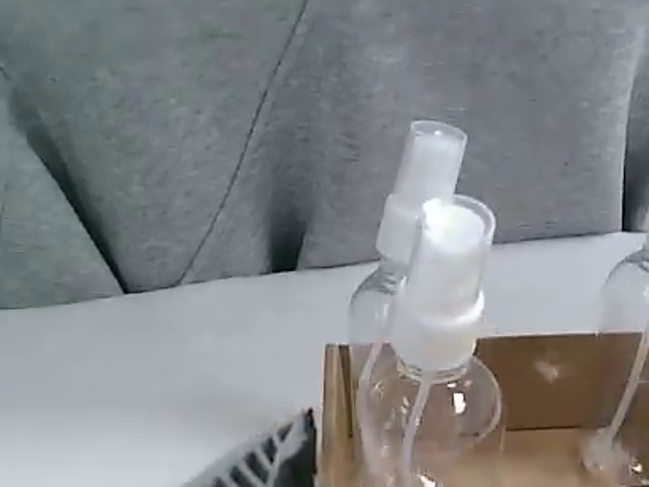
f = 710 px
**Question:** Based on this photo, what's the distance between the grey sofa near (338, 91) and the surface at (108, 175)?
**Answer:** 14.5 cm

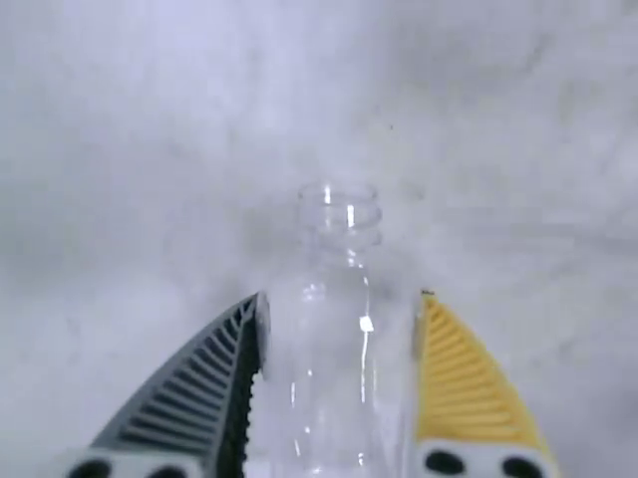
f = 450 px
**Question:** Based on this photo, what's the distance between the surface at (463, 453) and the surface at (307, 267)?
**Answer:** 6.5 cm

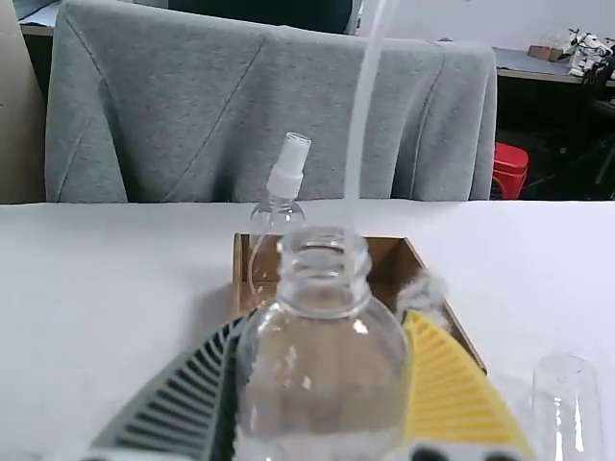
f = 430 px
**Question:** Based on this photo, what's the distance between the surface at (113, 194) and the surface at (397, 200)?
**Answer:** 34.8 cm

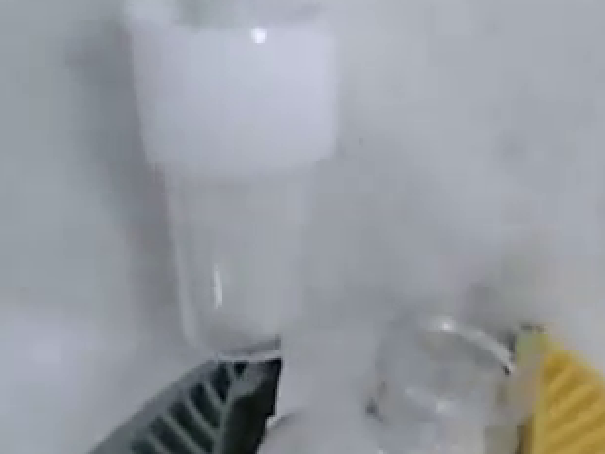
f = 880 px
**Question:** Based on this photo, what's the distance between the surface at (458, 327) and the surface at (440, 360)?
**Answer:** 0.6 cm

